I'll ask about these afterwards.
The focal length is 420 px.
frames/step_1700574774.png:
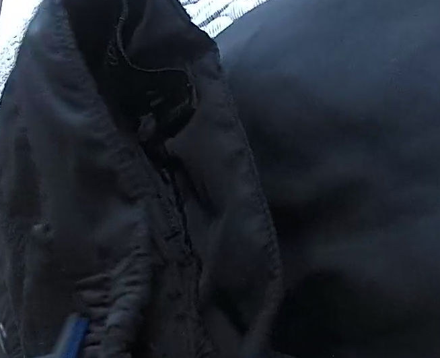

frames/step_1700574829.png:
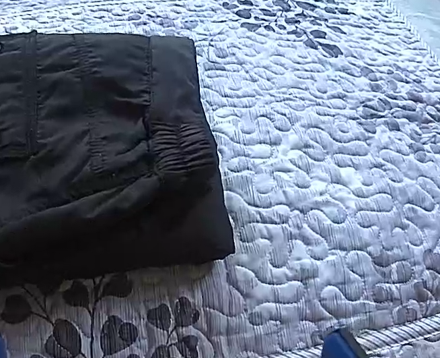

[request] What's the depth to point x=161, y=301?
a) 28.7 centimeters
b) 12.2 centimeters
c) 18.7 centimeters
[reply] a
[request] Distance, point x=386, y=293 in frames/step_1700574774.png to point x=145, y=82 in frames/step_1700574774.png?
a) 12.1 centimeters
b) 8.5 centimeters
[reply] b
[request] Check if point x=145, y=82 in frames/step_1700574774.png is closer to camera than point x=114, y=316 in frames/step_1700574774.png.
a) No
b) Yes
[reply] a
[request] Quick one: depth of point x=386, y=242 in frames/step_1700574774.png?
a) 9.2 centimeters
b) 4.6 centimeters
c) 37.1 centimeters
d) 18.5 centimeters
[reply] a
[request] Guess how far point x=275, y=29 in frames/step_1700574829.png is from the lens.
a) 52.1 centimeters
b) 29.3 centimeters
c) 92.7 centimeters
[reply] a
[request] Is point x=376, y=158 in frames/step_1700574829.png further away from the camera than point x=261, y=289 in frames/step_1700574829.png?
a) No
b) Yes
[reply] b
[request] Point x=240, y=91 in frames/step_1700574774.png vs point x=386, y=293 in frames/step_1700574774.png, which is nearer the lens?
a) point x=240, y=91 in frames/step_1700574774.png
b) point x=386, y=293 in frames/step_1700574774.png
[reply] b
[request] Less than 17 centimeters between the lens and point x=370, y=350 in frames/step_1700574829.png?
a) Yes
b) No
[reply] b
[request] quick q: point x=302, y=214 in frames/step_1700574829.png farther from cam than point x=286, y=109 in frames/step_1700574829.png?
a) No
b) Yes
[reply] a
